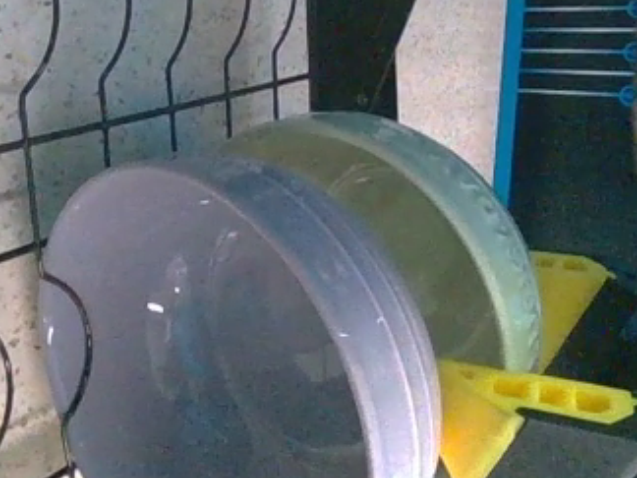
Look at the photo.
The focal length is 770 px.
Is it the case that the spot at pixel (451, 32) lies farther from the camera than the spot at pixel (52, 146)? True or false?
True
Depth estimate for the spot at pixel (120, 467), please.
287 millimetres
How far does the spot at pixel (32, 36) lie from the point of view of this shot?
272 millimetres
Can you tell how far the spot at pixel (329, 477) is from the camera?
267 millimetres
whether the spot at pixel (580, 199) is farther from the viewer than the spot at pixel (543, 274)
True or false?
True
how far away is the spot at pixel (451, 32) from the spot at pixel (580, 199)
229 millimetres
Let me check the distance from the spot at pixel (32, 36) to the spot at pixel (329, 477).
190 millimetres
